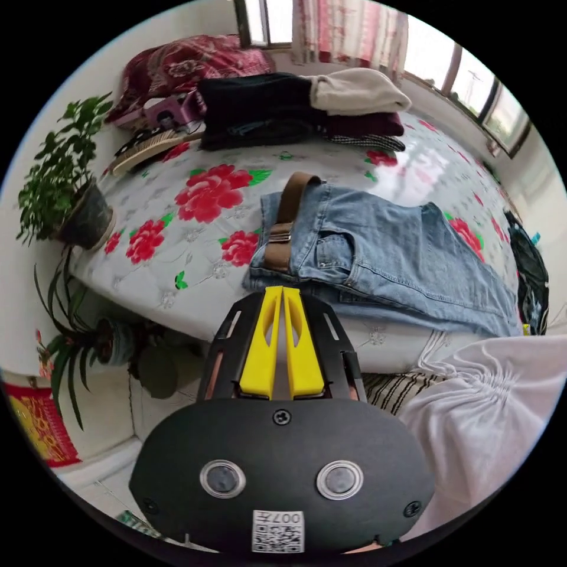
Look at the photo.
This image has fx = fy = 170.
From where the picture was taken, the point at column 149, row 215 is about 14 inches away.
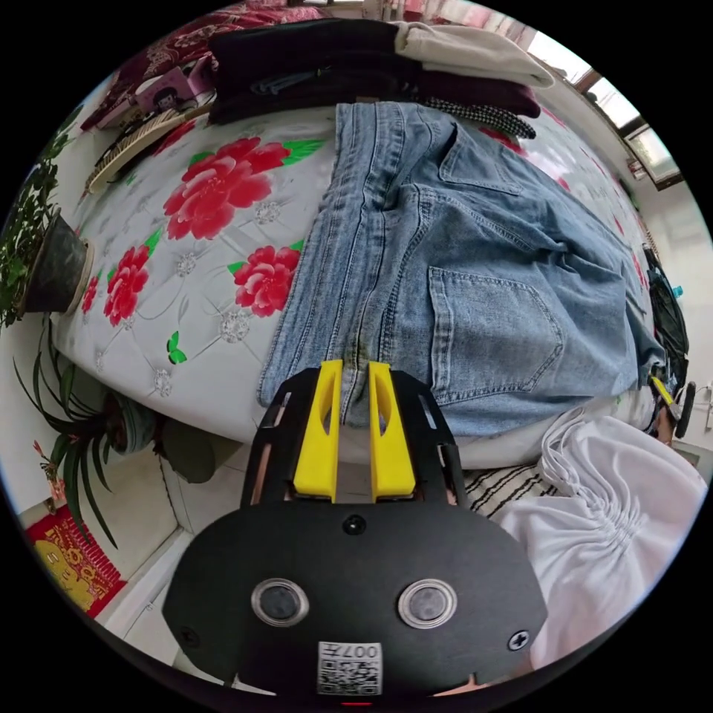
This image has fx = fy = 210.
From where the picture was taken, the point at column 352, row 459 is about 8 inches away.
